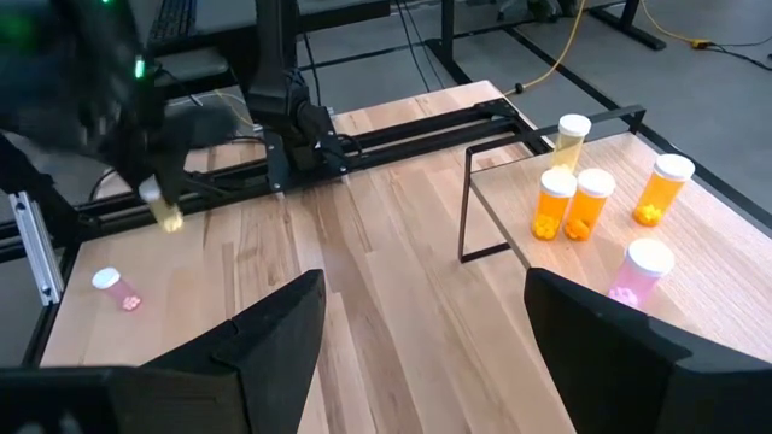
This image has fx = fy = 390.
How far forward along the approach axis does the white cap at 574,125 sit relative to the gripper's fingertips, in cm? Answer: Projected onto the approach axis, the distance from the fingertips to the white cap at 574,125 comes to 26.3 centimeters.
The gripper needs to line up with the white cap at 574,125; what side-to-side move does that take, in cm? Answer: Taken left-right from the claw, the white cap at 574,125 is located 15.1 centimeters to the right.
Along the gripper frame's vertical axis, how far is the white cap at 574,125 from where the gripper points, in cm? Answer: In the end effector frame, the vertical misalignment between the approach axis and the white cap at 574,125 is 0.9 centimeters up.
